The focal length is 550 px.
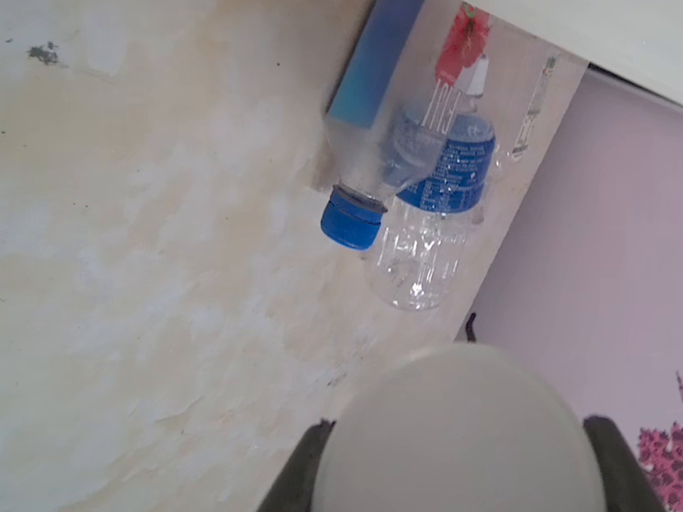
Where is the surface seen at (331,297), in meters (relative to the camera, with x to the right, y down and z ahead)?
(-0.003, 0.023, 0.389)

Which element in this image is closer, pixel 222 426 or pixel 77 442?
pixel 77 442

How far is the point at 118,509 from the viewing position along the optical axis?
324 mm

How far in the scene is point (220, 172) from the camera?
0.836 feet

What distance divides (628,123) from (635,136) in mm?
20

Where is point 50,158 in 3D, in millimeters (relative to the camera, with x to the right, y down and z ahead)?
(-91, -32, 197)

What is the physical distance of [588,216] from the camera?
26.73 inches

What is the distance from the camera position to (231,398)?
0.35 m

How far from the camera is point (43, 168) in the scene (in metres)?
0.20

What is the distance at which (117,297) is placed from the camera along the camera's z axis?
0.822ft

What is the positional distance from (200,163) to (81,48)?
0.229 ft

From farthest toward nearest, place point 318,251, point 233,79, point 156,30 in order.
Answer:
1. point 318,251
2. point 233,79
3. point 156,30

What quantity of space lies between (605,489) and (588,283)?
2.156 feet

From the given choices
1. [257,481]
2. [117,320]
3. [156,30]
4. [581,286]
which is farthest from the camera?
[581,286]

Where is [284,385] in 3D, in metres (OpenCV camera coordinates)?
(-0.032, 0.075, 0.397)

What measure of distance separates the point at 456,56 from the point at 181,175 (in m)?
0.13

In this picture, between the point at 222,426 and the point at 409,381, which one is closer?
the point at 409,381

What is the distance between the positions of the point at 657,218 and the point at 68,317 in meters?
0.64

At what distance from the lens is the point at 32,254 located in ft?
0.69

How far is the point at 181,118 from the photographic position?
0.23 metres

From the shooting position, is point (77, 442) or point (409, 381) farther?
point (77, 442)

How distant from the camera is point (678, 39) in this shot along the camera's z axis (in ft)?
0.28

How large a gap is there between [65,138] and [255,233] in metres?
0.11
